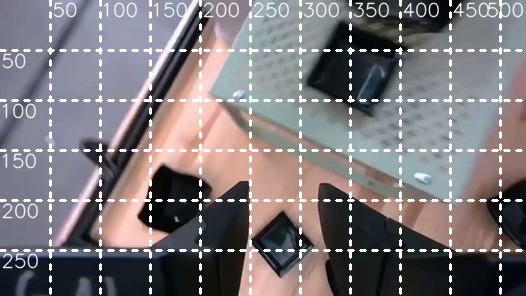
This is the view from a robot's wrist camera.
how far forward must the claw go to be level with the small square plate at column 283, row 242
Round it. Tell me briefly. About 20 cm along the axis.
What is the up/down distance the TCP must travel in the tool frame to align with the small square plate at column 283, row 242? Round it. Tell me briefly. Target offset 18 cm down.
